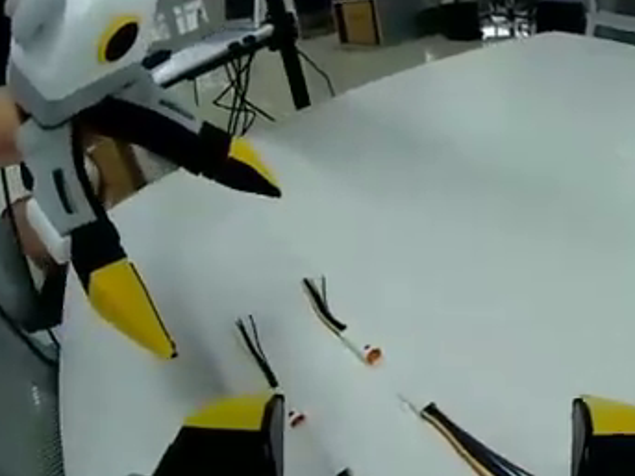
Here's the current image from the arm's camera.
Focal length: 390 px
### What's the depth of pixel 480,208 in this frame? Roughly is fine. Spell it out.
thirty centimetres

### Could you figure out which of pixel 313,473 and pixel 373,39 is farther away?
pixel 373,39

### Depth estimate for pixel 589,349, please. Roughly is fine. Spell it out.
seventeen centimetres

